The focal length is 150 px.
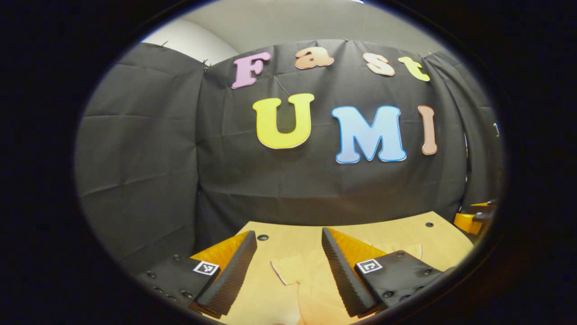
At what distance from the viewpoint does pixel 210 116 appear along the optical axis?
933 mm

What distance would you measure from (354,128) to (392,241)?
0.681 meters

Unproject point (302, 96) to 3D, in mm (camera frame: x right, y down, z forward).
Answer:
(88, -478, 791)

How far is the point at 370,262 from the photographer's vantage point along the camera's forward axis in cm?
6.2

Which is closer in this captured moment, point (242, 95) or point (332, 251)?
point (332, 251)

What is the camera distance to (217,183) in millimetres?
905

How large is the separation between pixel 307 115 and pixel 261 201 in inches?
24.60

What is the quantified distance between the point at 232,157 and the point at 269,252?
66.3cm

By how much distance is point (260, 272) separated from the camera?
15.77 inches

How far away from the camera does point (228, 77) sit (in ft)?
3.075

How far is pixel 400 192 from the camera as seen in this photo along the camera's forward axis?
0.599 meters

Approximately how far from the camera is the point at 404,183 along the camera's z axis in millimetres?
590

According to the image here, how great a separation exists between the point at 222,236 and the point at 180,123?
1.019 m

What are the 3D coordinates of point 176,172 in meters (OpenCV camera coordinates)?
(-0.755, 0.051, 0.753)

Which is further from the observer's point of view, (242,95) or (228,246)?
(242,95)

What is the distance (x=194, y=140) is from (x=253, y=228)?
868 mm

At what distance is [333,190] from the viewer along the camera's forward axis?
720mm

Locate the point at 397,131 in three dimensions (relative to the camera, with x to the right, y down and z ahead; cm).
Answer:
(60.4, -21.5, 60.7)

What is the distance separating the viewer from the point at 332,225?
72.0 cm

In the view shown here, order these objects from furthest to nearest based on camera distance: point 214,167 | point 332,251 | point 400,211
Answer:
point 214,167 → point 400,211 → point 332,251

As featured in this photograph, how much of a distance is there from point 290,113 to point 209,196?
843 millimetres

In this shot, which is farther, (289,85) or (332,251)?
(289,85)

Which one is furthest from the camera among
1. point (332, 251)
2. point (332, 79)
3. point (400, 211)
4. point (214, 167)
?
point (214, 167)
